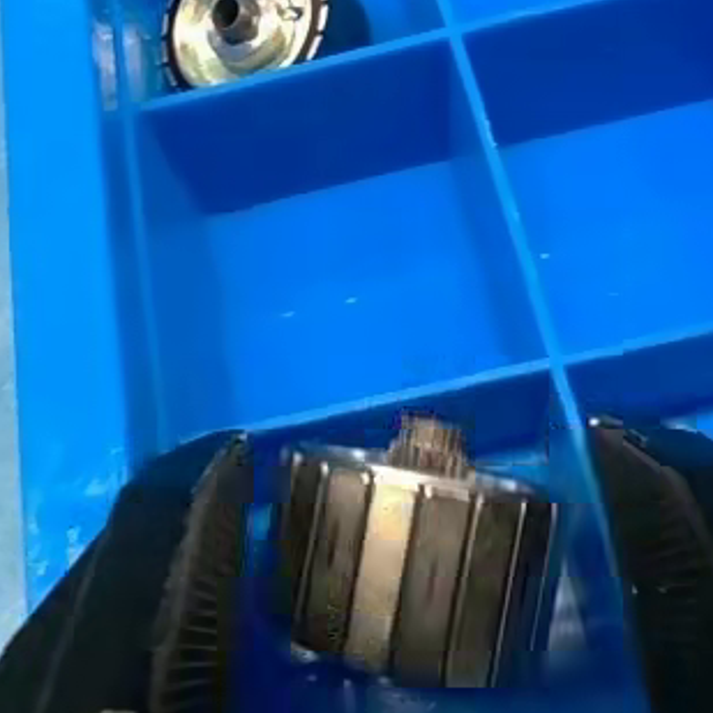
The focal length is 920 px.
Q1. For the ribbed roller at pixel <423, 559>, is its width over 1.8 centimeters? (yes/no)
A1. Yes.

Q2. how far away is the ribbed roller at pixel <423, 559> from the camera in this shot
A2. 105 millimeters.

